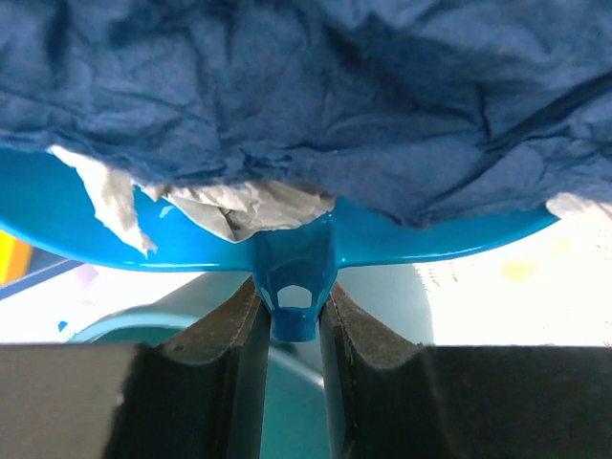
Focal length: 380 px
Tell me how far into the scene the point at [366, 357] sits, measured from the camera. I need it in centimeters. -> 6.5 centimeters from the camera.
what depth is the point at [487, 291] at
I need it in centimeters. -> The point at [487, 291] sits about 38.2 centimeters away.
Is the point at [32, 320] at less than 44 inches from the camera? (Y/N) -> Y.
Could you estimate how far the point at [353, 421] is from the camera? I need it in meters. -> 0.062 meters.
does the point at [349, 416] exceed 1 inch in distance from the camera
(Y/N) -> Y.
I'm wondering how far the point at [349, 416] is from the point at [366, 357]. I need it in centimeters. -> It's about 1.1 centimeters.
